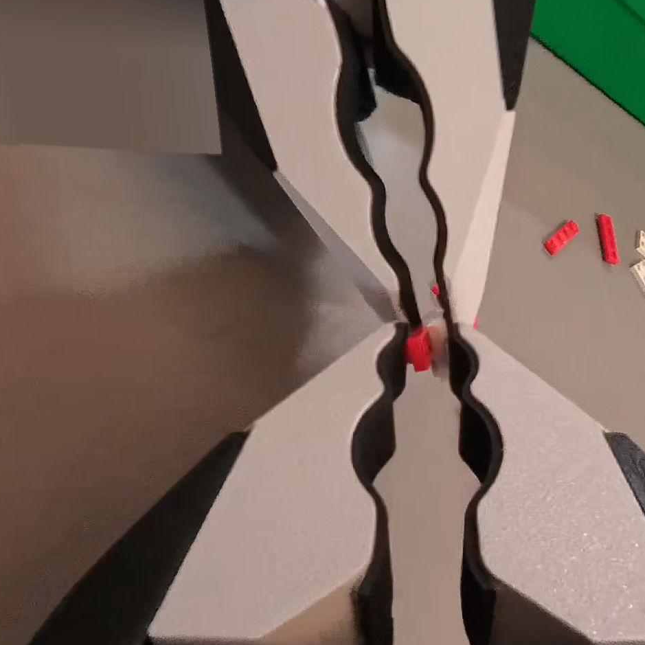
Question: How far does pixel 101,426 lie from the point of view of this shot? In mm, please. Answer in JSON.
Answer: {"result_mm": 163}

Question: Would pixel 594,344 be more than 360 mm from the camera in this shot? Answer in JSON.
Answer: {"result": false}

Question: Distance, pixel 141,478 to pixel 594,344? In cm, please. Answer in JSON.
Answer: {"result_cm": 22.1}

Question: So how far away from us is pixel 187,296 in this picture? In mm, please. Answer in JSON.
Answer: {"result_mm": 189}

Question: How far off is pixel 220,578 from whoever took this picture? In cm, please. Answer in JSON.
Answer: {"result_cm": 7.2}

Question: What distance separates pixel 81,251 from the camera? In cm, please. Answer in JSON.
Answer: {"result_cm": 18.2}

